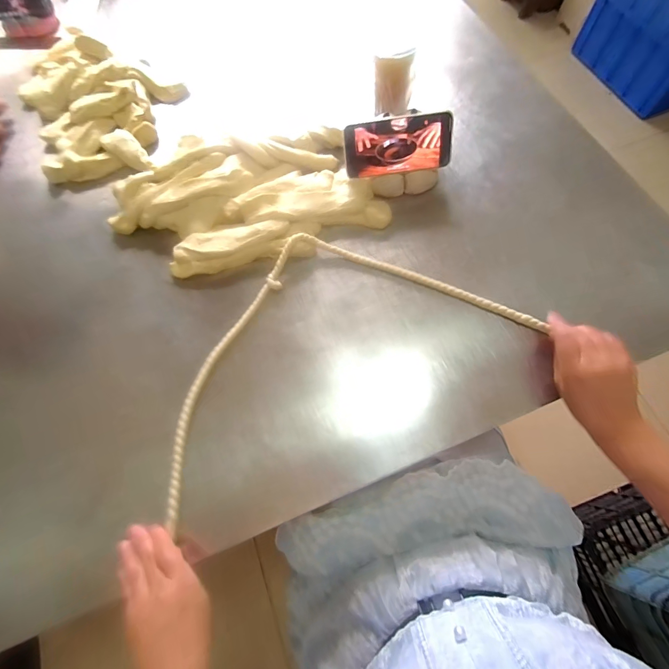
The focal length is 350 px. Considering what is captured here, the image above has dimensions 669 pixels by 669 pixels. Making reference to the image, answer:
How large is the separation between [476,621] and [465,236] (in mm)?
454

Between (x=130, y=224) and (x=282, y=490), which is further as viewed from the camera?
(x=130, y=224)

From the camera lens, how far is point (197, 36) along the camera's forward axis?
0.755 meters

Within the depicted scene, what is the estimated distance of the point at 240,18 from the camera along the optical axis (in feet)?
2.571

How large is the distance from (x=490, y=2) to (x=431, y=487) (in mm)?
2497

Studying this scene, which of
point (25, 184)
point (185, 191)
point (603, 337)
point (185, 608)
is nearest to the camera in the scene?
point (185, 608)

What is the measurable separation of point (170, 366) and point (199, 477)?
0.150m

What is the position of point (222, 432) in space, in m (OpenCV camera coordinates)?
(-0.139, 0.121, 0.429)

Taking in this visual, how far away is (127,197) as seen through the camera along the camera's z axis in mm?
519

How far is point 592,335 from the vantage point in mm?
399

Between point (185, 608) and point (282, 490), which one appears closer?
point (185, 608)

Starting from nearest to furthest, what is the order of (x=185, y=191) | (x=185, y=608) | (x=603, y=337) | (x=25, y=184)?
(x=185, y=608), (x=603, y=337), (x=185, y=191), (x=25, y=184)

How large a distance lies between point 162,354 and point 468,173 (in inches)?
21.08

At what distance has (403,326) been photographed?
464mm

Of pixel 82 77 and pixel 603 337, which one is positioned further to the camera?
pixel 82 77

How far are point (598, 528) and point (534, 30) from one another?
2.268 meters

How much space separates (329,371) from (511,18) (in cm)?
235.9

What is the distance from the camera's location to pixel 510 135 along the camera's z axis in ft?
1.959

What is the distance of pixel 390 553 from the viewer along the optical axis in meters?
0.452

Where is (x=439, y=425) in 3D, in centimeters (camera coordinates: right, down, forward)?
(12.8, 11.2, 42.4)

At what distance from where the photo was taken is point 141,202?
1.690 feet

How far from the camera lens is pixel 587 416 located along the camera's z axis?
0.389m

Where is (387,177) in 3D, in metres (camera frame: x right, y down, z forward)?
(0.080, -0.239, 0.530)
